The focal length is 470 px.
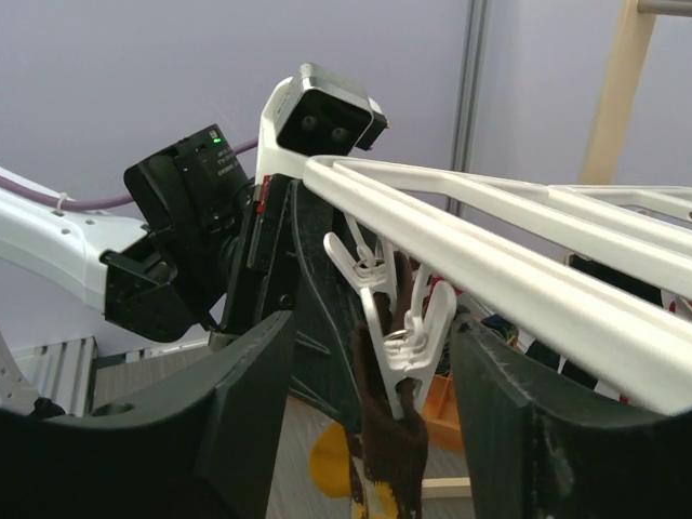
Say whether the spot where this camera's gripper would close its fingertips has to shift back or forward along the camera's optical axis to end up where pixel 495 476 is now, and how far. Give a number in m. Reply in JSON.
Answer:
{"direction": "back", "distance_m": 0.060}

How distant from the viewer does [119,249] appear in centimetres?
34.3

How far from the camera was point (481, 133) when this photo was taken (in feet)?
2.861

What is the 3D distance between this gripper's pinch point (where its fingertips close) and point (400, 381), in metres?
0.049

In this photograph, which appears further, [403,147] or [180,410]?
[403,147]

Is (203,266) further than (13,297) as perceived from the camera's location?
No

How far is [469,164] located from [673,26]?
1.504 feet

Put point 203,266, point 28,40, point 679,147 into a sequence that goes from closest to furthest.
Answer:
point 203,266 < point 679,147 < point 28,40

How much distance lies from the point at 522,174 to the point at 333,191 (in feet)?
2.206

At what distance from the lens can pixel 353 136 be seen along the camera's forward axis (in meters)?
0.255

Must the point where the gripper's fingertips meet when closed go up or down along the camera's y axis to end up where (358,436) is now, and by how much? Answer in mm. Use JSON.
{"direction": "down", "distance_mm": 51}

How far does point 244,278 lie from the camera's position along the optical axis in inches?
9.56

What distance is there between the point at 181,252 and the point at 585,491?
0.299 m

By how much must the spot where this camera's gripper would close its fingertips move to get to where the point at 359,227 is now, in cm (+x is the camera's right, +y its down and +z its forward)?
(0.0, -3.6, 9.0)

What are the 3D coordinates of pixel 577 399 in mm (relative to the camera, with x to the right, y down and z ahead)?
(39, 24, 76)

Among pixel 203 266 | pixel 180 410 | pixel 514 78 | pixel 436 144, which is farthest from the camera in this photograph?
pixel 436 144

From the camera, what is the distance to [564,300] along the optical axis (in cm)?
10.0

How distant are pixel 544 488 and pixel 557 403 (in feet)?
0.048

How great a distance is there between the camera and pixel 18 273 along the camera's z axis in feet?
2.556

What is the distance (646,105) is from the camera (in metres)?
0.539

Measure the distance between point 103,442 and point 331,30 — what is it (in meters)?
0.805

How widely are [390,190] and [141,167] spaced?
0.190 m

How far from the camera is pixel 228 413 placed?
3.32 inches

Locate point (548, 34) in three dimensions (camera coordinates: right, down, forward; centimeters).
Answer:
(30.4, -33.8, 68.1)

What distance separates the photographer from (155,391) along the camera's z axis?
87mm

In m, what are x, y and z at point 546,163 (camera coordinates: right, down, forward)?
(0.324, -0.154, 0.734)

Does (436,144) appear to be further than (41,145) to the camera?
Yes
